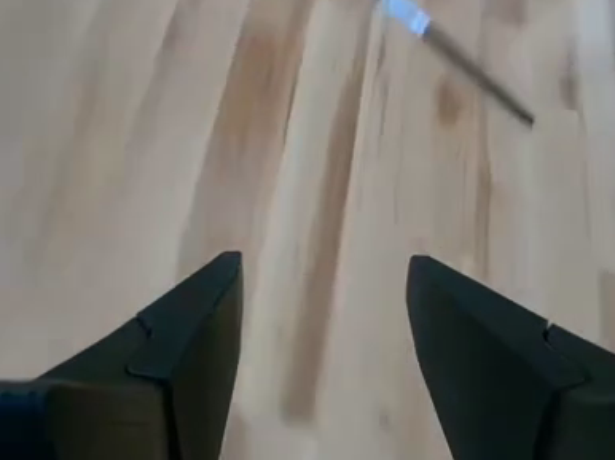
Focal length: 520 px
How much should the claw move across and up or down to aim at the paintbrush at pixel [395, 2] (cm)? right: 7.5 / up: 6.1
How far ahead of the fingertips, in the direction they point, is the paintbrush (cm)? 31.8
